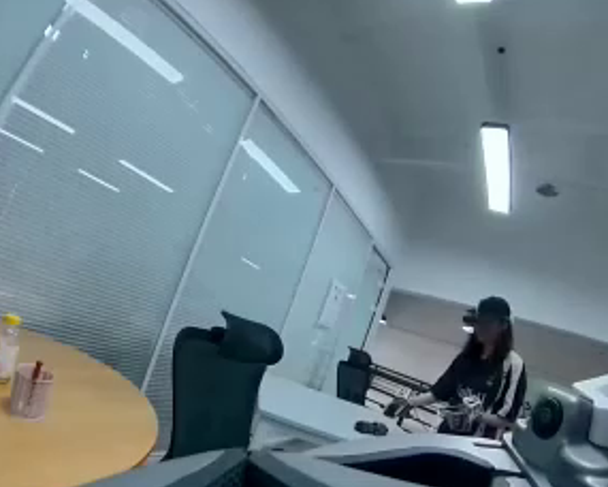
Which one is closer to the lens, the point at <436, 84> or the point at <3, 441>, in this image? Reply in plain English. In this photo, of the point at <436, 84> and the point at <3, 441>, the one closer to the camera is the point at <3, 441>.
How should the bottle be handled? Grip its body gently and keep it upright.
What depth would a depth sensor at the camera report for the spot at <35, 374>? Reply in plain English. From where the picture was taken, the spot at <35, 374> is about 48cm away.
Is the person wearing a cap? Yes, a dark cap.
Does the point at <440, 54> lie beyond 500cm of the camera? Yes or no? No.
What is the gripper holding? The gripper doesn't appear to be holding anything.
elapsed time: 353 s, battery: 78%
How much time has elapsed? 353 s
